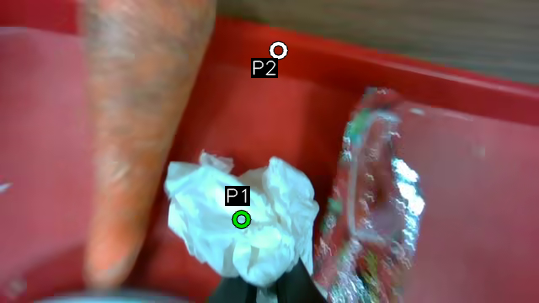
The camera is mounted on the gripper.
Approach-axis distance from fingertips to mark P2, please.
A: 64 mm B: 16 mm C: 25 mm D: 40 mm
D
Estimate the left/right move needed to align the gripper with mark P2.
4 mm right
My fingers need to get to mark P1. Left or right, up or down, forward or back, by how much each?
8 mm left, then 15 mm up, then 2 mm back
